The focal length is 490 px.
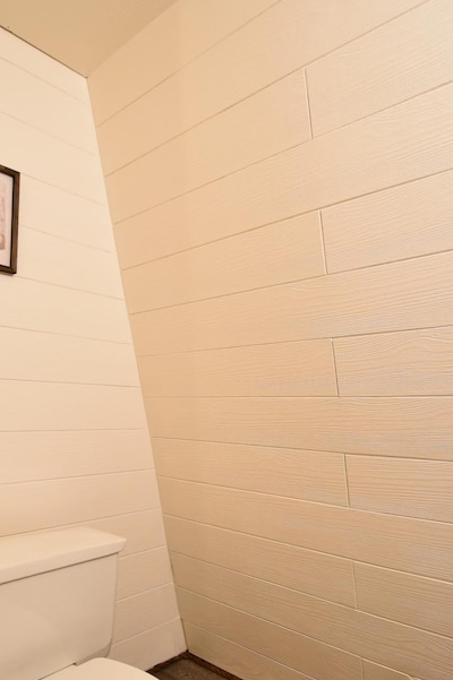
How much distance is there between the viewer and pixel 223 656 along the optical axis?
166 cm

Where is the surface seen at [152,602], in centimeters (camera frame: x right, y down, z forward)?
(-29, 102, 175)

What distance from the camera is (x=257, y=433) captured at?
1510 millimetres

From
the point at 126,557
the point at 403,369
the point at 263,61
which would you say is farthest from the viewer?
the point at 126,557

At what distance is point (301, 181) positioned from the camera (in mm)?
1359

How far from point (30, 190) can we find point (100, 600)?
1278mm

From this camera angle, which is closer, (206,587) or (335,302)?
(335,302)

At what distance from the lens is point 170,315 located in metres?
1.72

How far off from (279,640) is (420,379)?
0.99 meters

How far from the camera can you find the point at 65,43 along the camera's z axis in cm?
173

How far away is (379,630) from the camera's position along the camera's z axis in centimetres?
124

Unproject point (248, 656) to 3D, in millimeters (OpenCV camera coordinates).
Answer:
(79, 1122, 1577)

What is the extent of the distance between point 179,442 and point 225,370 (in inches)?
14.8

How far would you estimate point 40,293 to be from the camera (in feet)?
5.33

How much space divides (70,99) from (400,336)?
1.40 m

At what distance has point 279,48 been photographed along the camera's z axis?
138 centimetres

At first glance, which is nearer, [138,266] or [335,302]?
[335,302]

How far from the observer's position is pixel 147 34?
165cm

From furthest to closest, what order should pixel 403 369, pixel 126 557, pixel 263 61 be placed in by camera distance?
1. pixel 126 557
2. pixel 263 61
3. pixel 403 369

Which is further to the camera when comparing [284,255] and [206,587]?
[206,587]

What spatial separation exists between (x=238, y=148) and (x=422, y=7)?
53cm

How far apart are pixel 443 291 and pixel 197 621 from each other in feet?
4.86

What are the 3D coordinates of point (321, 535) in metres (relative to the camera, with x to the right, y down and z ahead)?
(0.28, 0.58, 1.37)
